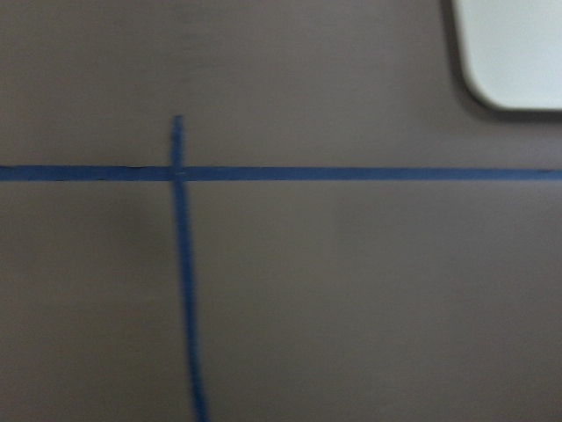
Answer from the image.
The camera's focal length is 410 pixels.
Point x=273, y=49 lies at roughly 11.6 inches from the camera.
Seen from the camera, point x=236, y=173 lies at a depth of 11.1 inches.
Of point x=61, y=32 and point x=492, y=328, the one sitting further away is point x=492, y=328.
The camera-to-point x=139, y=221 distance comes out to 10.4 inches.
